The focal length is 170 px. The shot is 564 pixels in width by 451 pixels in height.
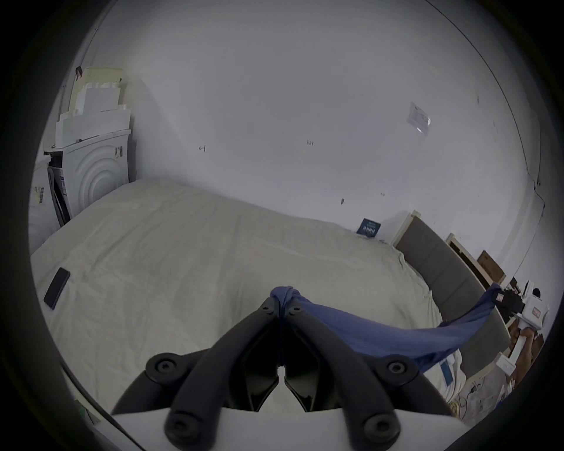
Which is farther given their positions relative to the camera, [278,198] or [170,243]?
[278,198]

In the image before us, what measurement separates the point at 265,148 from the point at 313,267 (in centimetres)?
71.9

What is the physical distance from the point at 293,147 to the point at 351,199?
20.48 inches

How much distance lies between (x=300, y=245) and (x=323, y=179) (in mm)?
474

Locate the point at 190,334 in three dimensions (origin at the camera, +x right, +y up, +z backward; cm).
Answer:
(-23.1, -27.4, -31.9)

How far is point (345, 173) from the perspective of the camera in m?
0.981

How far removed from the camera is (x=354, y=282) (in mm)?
672

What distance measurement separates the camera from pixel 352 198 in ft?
3.498

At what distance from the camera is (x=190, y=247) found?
0.562 meters

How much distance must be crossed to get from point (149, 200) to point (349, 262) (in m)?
1.100

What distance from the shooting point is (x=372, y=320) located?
51.1 centimetres

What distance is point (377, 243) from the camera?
1.073m

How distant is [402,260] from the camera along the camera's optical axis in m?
0.920

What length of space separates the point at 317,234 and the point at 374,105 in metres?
0.894

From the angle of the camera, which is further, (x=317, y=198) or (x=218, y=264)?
(x=317, y=198)

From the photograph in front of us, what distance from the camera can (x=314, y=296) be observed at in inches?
21.87

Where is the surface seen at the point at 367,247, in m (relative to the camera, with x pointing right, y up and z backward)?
(0.549, -0.137, -0.989)

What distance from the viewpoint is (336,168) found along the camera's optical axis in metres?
0.970

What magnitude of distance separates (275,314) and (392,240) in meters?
1.482

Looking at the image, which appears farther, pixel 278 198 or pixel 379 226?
pixel 379 226

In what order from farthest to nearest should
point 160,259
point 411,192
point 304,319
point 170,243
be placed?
point 411,192, point 170,243, point 160,259, point 304,319

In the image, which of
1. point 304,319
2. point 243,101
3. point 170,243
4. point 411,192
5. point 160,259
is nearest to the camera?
point 304,319

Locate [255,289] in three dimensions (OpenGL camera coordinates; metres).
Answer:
(-0.087, -0.206, -0.510)
